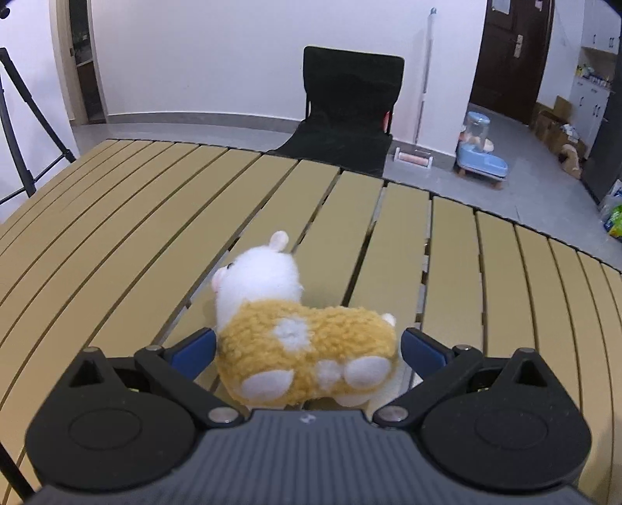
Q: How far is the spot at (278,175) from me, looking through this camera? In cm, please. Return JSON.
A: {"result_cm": 35}
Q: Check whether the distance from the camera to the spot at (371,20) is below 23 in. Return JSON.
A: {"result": false}
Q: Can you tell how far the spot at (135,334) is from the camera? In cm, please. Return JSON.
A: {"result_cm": 19}
